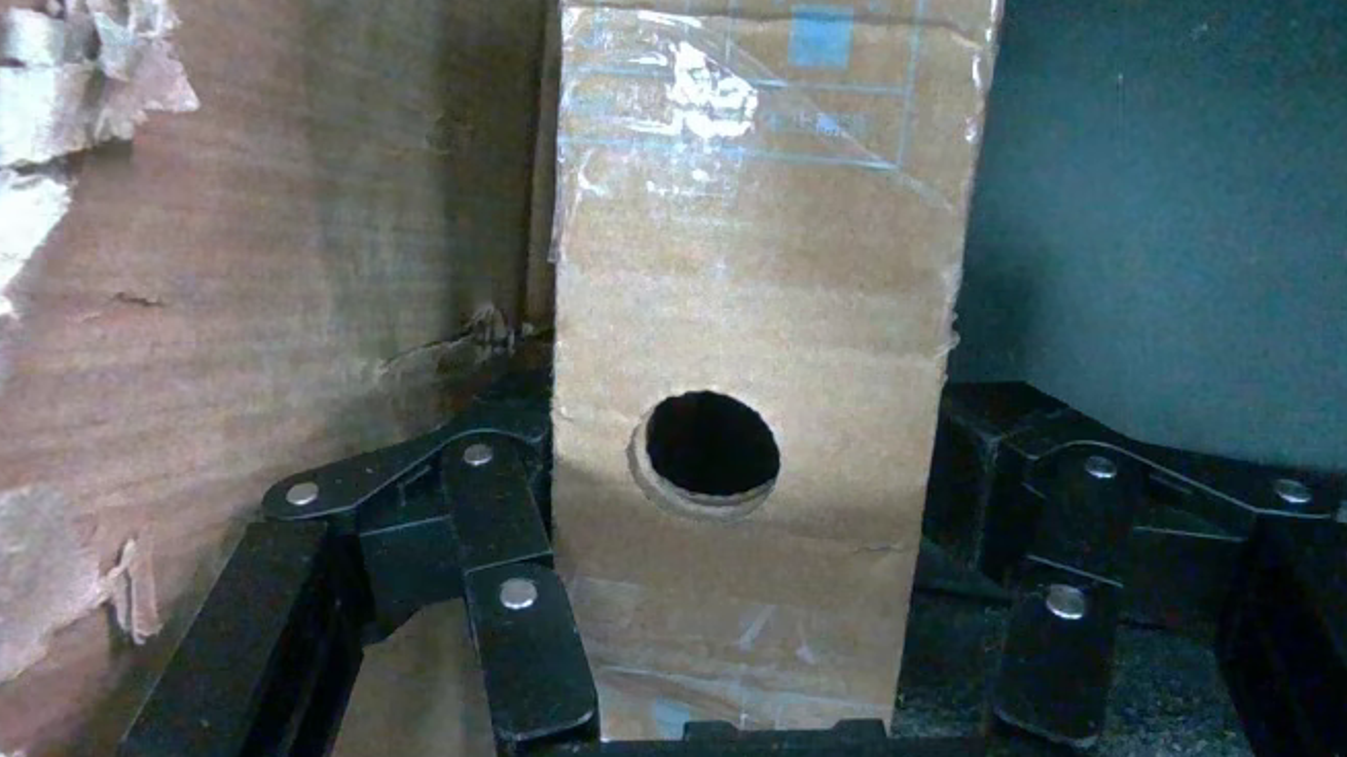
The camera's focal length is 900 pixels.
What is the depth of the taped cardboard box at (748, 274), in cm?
11.7
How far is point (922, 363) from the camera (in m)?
0.117
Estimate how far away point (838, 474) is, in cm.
12.3
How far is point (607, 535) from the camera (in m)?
0.129
